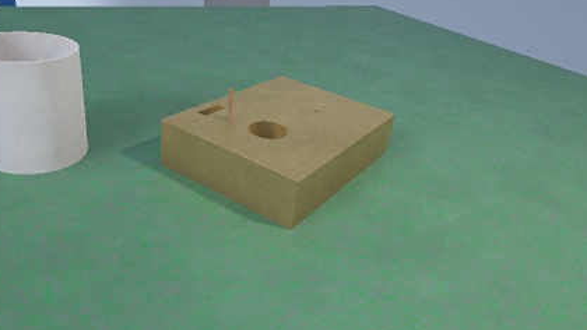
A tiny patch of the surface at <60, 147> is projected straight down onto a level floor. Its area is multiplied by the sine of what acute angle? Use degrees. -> around 0°
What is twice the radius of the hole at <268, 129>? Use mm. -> around 39 mm
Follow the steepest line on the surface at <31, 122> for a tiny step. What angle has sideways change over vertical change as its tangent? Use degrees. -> around 0°
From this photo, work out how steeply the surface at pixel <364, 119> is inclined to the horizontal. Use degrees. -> around 0°
